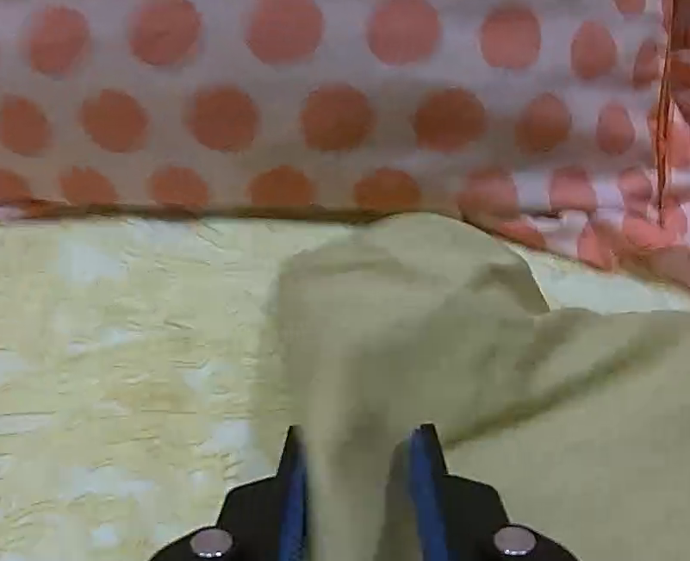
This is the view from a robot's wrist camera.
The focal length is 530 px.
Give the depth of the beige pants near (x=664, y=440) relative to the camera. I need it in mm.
139 mm
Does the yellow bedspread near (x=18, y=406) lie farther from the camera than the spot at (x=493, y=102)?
no
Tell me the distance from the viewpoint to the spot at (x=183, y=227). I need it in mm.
220 mm
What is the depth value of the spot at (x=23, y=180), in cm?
20.5 cm
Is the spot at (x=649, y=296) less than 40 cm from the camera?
yes
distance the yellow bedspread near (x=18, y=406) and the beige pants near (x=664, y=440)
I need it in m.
0.214 m
